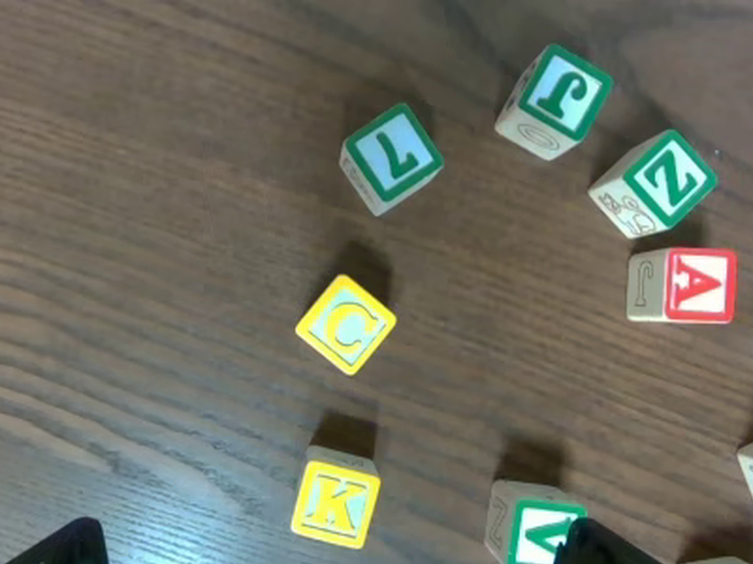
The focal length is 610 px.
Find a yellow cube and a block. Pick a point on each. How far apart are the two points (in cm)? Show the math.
Yellow cube: at (347, 326), depth ≈ 24.1 cm
Block: at (560, 93), depth ≈ 24.3 cm
Difference in the image plane ≈ 12.6 cm
Depth difference = 24.3 - 24.1 = 0.2 cm
Total distance = √(difference in the image plane² + depth difference²) = √(12.6² + 0.2²) = 12.6 cm
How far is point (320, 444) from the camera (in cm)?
27.2
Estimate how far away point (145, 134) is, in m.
0.267
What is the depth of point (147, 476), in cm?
27.0
